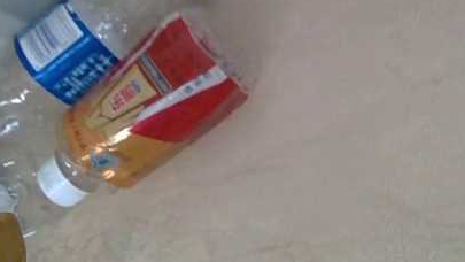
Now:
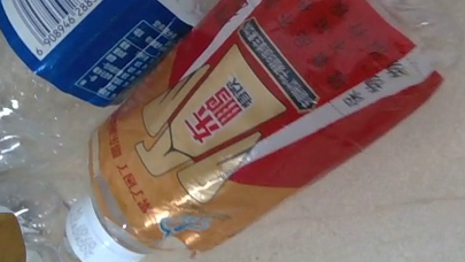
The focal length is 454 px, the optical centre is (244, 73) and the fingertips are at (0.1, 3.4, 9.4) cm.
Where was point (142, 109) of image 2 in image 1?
[88, 100]
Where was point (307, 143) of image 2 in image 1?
[166, 111]
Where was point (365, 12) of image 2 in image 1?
[195, 49]
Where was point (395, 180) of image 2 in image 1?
[236, 159]
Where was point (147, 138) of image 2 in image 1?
[88, 111]
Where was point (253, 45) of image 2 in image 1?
[144, 64]
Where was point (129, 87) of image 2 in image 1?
[83, 94]
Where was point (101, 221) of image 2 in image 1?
[60, 167]
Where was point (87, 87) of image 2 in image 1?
[60, 90]
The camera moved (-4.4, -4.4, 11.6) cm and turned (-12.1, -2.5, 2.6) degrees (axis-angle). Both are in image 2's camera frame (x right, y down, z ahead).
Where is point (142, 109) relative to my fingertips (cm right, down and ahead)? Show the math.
In image 1: (88, 100)
Lens distortion: small
Corrected for the turn = (88, 100) rotated by (12.1, 2.5, -2.6) degrees = (108, 10)
Parallax in y = 10 - 109 = -99 px
Pixels from centre = 10 - 73 = -63 px
Depth = (focal length * move down - pixels from centre * move ahead) / parallax = (454 * (-4.4) - (-63) * 11.6) / (-99) = (-1997.6 - (-730.8)) / (-99) = -1266.8 / (-99) = 12.8 cm
Right of the camera = (x - centre x) * depth / focal length = (142 - 244) * 12.8 / 454 = -2.9 cm
Down from the camera = (y - centre y) * depth / focal length = (109 - 73) * 12.8 / 454 = 1.0 cm
From the fingertips = (right, down, depth) - fingertips = (-2.9, 1.0, 12.8) - (0.1, 3.4, 9.4) = (-3.0, -2.4, 3.4) cm
Is that point where the fingertips would close? no
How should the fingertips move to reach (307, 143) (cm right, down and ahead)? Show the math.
In image 1: (166, 111)
Lens distortion: small
Corrected for the turn = (166, 111) rotated by (12.1, 2.5, -2.6) degrees = (186, 18)
Parallax in y = 18 - 143 = -125 px
Pixels from centre = 18 - 73 = -55 px
Depth = (focal length * move down - pixels from centre * move ahead) / parallax = (454 * (-4.4) - (-55) * 11.6) / (-125) = (-1997.6 - (-638)) / (-125) = -1359.6 / (-125) = 10.9 cm
Right of the camera = (x - centre x) * depth / focal length = (307 - 244) * 10.9 / 454 = 1.5 cm
Down from the camera = (y - centre y) * depth / focal length = (143 - 73) * 10.9 / 454 = 1.7 cm
From the fingertips = (right, down, depth) - fingertips = (1.5, 1.7, 10.9) - (0.1, 3.4, 9.4) = (1.4, -1.7, 1.5) cm
Is that point where the fingertips would close? no
